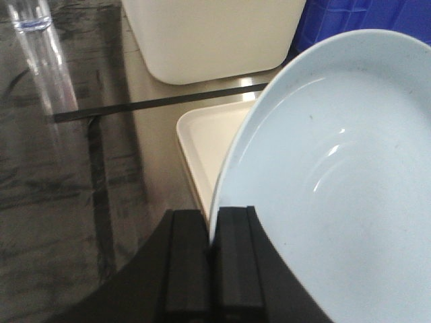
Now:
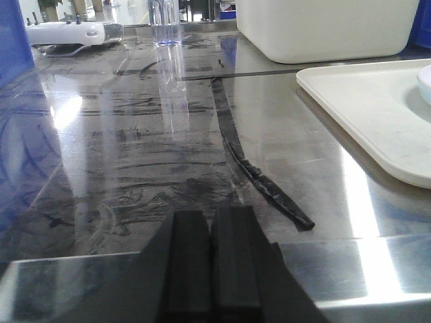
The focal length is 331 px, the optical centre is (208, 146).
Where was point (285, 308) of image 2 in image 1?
on the gripper
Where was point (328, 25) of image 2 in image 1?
[211, 54]
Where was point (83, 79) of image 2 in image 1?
out of view
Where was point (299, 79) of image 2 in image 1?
[179, 134]
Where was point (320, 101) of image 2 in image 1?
[197, 177]
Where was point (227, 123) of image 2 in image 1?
[103, 220]
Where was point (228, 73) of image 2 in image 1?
[107, 104]
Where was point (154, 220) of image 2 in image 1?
out of view
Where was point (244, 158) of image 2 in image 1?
hidden
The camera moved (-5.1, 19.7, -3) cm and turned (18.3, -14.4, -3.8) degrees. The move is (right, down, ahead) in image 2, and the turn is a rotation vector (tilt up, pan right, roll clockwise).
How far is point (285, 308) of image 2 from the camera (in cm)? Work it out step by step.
Match in image 1: it moves with the camera, so can't triangulate
Depth by eye ≈ 6.7 cm
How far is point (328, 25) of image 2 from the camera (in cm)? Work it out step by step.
Match in image 1: (211, 54)
Lens distortion: small
With the camera's turn undone = (211, 54) rotated by (-18.3, 14.4, 3.8) degrees = (298, 164)
Shift in y = 164 − 25 = 139 px
Pixels from centre = 164 − 146 = 18 px
Depth = (focal length × move down − pixels from centre × move ahead) ÷ shift = (331 × 19.7 − 18 × (-3)) ÷ 139 = (6520.7 − (-54)) ÷ 139 = 6574.7 ÷ 139 = 47.3 cm
